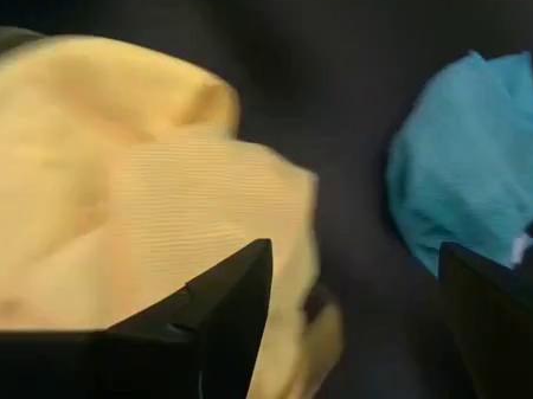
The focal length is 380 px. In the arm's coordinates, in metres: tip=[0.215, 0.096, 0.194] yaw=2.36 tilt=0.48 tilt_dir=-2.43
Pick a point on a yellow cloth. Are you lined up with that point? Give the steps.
Yellow cloth: at (109, 192)
Going straight down, the gripper lands at: (326, 241)
Gap right in the picture ~ -0.111 m
Gap up in the picture ~ 0.025 m
Picture right, in the arm's axes = (cos(yaw), sin(yaw)) = (cos(2.36), sin(2.36)) = (-0.710, 0.704)
Picture up, in the arm's axes = (-sin(yaw), cos(yaw)) = (-0.704, -0.710)
Move = gap right * picture right + gap up * picture up = -0.111 * (-0.710, 0.704) + 0.025 * (-0.704, -0.710) = (0.061, -0.096) m
Target = tip + move = (0.215, 0.096) + (0.061, -0.096) = (0.276, 0.000) m
Length of the move = sqrt(0.061**2 + (-0.096)**2) = 0.114 m
Lined up (within 0.02 m)? 0.114 >= 0.02, so no
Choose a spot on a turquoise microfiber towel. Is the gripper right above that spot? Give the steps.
Turquoise microfiber towel: at (480, 172)
Going straight down, the gripper lands at: (326, 241)
Gap right in the picture ~ 0.112 m
Gap up in the picture ~ 0.050 m
Picture right, in the arm's axes = (cos(yaw), sin(yaw)) = (cos(2.36), sin(2.36)) = (-0.710, 0.704)
Picture up, in the arm's axes = (-sin(yaw), cos(yaw)) = (-0.704, -0.710)
Move = gap right * picture right + gap up * picture up = 0.112 * (-0.710, 0.704) + 0.050 * (-0.704, -0.710) = (-0.115, 0.043) m
Target = tip + move = (0.215, 0.096) + (-0.115, 0.043) = (0.100, 0.139) m
Length of the move = sqrt((-0.115)**2 + 0.043**2) = 0.123 m
Lined up (within 0.02 m)? 0.123 >= 0.02, so no
